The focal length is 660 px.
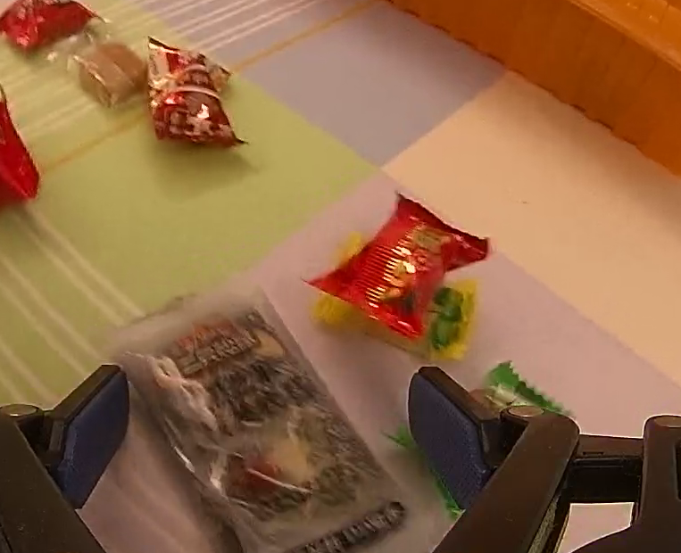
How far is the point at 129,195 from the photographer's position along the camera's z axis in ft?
0.67

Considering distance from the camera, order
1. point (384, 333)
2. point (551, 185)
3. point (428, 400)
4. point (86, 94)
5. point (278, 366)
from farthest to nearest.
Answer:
point (551, 185) → point (86, 94) → point (384, 333) → point (278, 366) → point (428, 400)

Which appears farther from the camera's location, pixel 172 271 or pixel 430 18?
pixel 430 18

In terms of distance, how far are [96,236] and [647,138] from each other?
22.6cm

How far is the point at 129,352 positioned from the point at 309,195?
90mm

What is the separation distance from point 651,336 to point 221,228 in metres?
0.15

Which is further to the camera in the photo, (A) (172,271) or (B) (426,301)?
(A) (172,271)

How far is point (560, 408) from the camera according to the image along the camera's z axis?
19.1cm

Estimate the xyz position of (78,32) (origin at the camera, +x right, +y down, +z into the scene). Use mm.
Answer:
(-105, -98, 243)

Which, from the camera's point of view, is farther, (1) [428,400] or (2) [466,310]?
(2) [466,310]

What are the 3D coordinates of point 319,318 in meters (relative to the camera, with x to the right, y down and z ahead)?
(-0.006, 0.012, 0.186)

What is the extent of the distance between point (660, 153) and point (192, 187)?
0.657ft

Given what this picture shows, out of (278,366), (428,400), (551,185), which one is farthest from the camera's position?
(551,185)

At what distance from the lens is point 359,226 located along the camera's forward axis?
8.51 inches

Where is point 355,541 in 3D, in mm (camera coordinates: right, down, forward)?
(4, 57, 137)

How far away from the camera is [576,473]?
87mm

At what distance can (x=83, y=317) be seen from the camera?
0.575 feet

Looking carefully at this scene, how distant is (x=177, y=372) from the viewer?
150 millimetres

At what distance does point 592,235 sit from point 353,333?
0.350ft

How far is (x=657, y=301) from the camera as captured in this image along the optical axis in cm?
22.6

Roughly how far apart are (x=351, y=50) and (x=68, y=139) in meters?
0.13

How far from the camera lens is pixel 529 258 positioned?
225 millimetres

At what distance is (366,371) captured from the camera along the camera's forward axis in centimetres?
18.6
